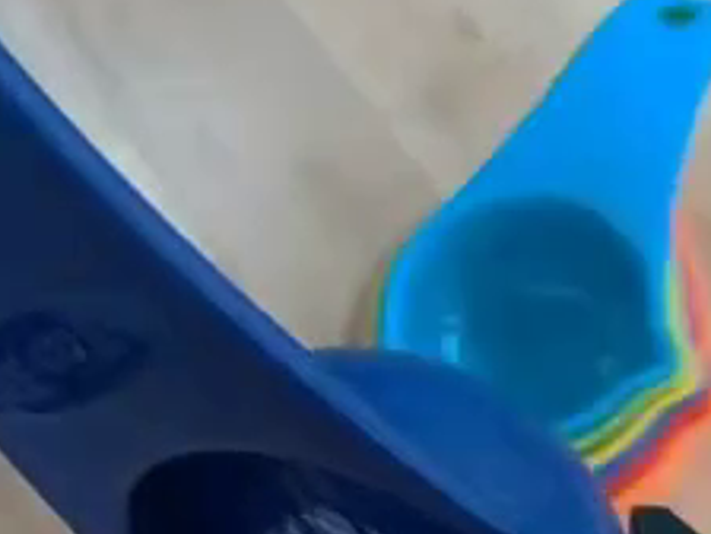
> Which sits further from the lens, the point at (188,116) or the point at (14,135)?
The point at (188,116).
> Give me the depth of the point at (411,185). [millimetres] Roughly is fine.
~325 mm.
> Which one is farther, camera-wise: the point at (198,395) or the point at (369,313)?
The point at (369,313).
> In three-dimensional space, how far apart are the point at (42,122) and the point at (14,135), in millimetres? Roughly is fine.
~3 mm.
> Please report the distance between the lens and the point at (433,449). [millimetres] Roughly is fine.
~96 mm.
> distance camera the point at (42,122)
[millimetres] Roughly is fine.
~86 mm.
